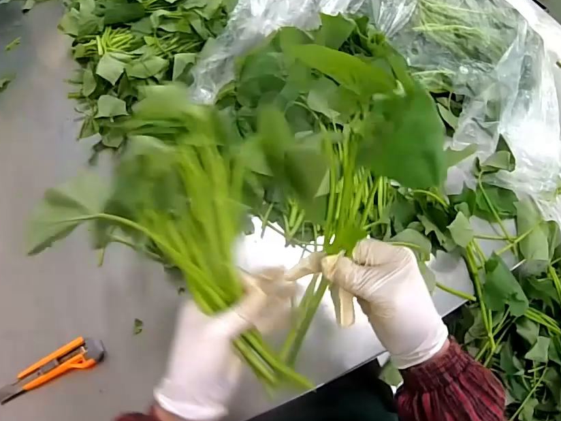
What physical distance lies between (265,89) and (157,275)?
31.9cm

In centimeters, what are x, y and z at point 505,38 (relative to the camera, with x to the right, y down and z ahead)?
(42.4, -32.0, 65.8)

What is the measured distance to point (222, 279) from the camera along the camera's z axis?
0.350 meters

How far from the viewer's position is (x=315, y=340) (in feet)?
1.703

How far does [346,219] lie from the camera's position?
307 mm

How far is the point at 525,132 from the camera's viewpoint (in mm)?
626

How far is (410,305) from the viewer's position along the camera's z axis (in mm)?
321

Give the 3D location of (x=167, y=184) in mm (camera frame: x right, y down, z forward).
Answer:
(-97, -22, 352)

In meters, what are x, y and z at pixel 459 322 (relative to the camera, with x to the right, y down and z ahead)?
(0.315, 0.202, 0.676)

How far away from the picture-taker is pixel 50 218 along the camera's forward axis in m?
0.307

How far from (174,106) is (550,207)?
0.611 metres

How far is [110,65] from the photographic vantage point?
60.5 centimetres

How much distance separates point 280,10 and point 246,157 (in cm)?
43.2

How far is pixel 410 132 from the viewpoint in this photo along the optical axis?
0.253 metres

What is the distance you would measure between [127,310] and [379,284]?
36.5 cm

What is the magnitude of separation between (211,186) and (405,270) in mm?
175

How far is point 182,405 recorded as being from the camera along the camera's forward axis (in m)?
0.307
